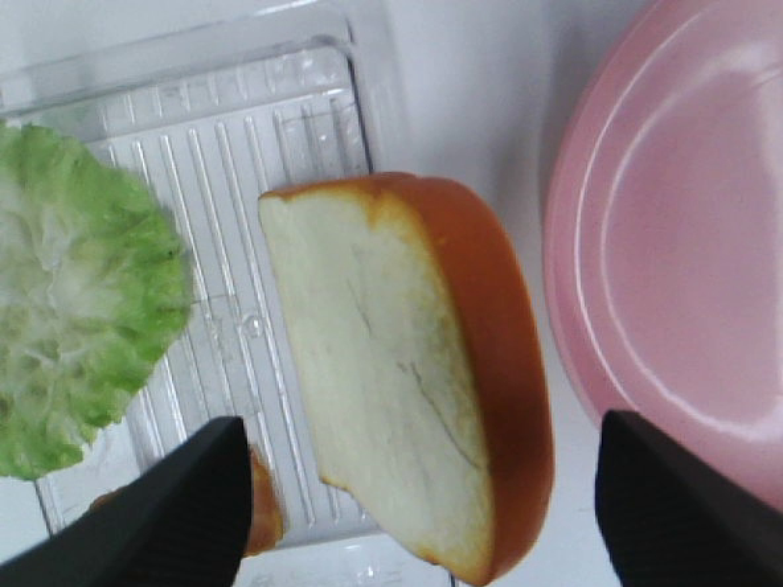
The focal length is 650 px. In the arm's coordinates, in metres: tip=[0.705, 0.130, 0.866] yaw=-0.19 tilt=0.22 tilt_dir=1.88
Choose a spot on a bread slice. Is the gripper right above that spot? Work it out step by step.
Bread slice: pixel (406, 311)
Where the gripper would land: (428, 416)
Gap right in the image ≈ -0.006 m
Gap up in the image ≈ 0.023 m
Image right, in the arm's axes = (cos(yaw), sin(yaw)) = (cos(-0.19), sin(-0.19)) = (0.982, -0.189)
Image up, in the arm's axes = (-sin(yaw), cos(yaw)) = (0.189, 0.982)
Move = gap right × image right + gap up × image up = -0.006 × (0.982, -0.189) + 0.023 × (0.189, 0.982) = (-0.002, 0.024) m
Target = tip + move = (0.705, 0.130) + (-0.002, 0.024) = (0.703, 0.154) m
Distance to move = √((-0.002)² + 0.024²) = 0.024 m
Lined up (within 0.02 m)? 0.024 ≥ 0.02, so no
